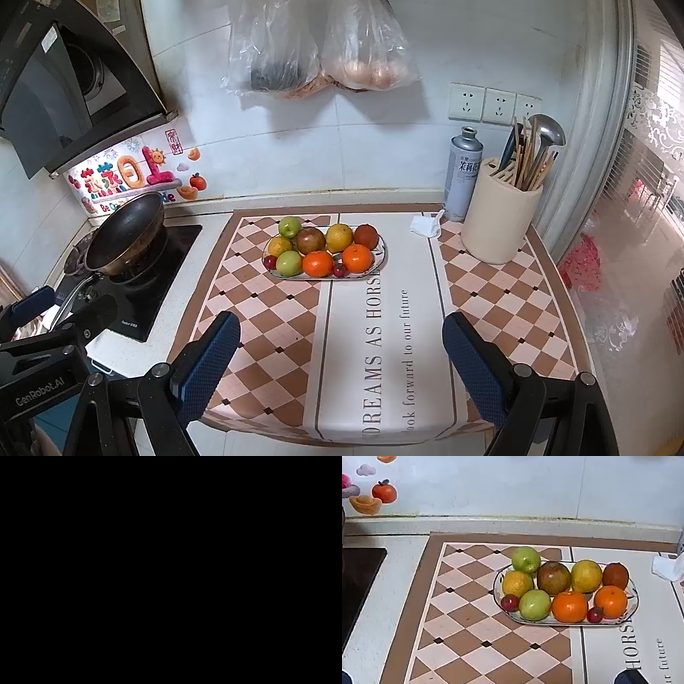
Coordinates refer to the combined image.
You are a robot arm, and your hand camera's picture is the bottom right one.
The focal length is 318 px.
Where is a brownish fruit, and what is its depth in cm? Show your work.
Position in the image: (552, 578)
Opposite edges: (536, 578), (571, 578)
Size in pixels = 571 - 536 = 35 px
True size ≈ 6.5 cm
Distance = focal length · true size / size in pixels = 318 · 6.5 / 35 = 59.1 cm
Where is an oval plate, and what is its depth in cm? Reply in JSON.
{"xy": [633, 600], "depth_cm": 55.4}
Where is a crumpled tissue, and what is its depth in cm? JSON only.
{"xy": [669, 568], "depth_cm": 62.7}
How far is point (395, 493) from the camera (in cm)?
70.2
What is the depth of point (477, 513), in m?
0.725
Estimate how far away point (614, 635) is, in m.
0.531
